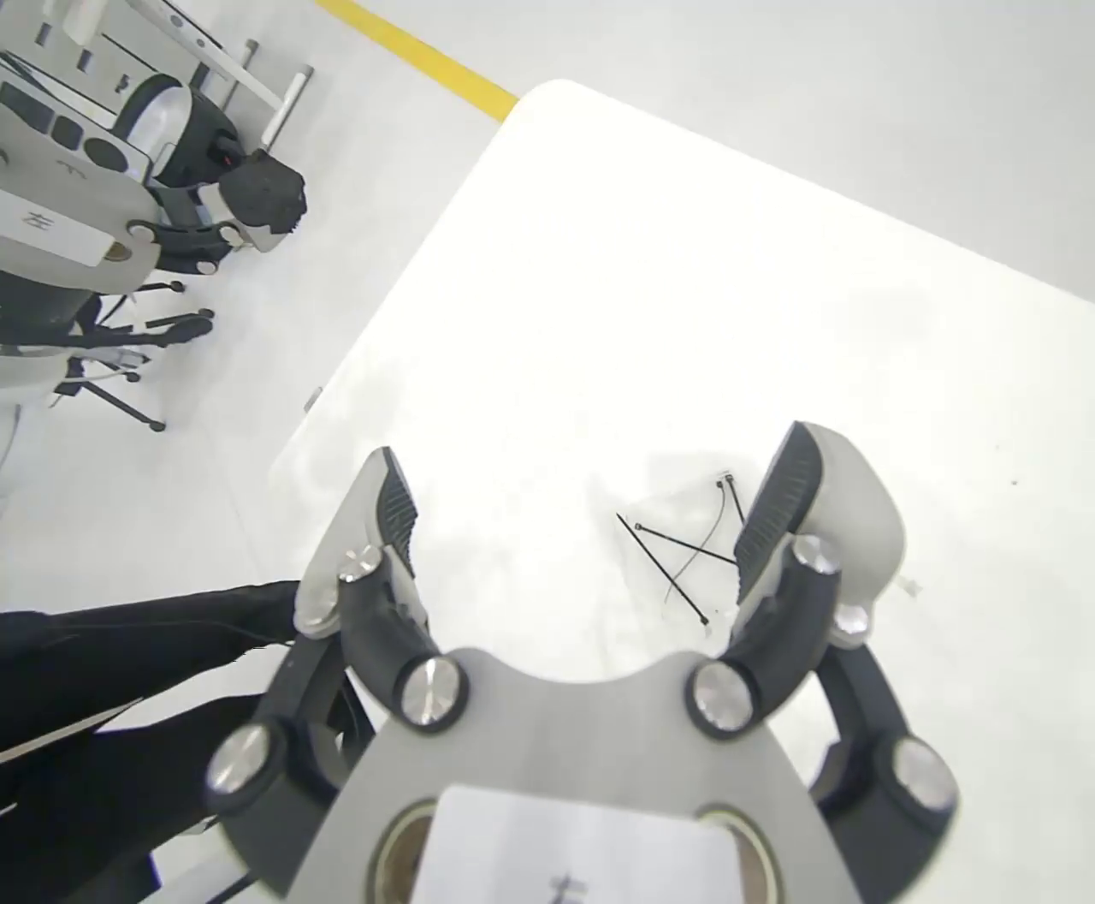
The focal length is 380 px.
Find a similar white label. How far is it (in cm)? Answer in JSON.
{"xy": [496, 846], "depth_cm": 4.3}
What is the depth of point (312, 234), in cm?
167.2
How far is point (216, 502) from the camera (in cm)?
169.4
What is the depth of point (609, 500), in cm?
29.9
